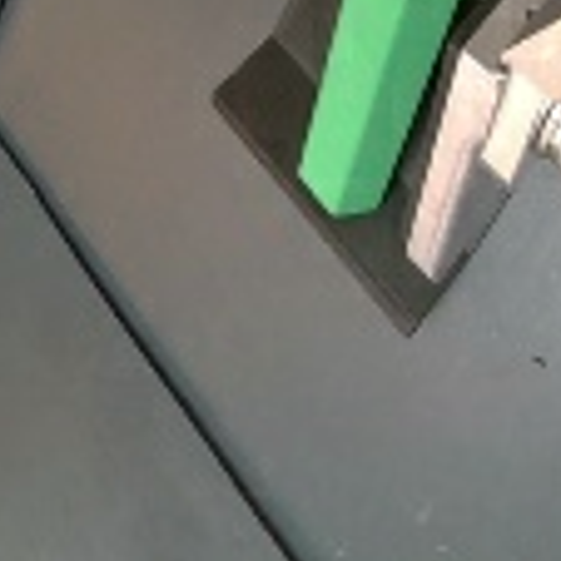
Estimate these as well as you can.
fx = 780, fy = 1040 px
From where the picture was taken, the spot at pixel 215,270 is about 405 millimeters away.
The nearer to the camera, of the spot at pixel 498,369 and the spot at pixel 67,479, is the spot at pixel 498,369.
The estimated distance from the spot at pixel 96,474 to the spot at pixel 67,479 is 15 millimeters.
The spot at pixel 96,474 appears at a camera distance of 401 millimeters.
The estimated depth of the spot at pixel 459,419 from the camera is 358 millimeters.
The range from the camera to the spot at pixel 186,121 is 401 millimeters.
Relative to the camera, the spot at pixel 275,498 sits at a depth of 408 millimeters.
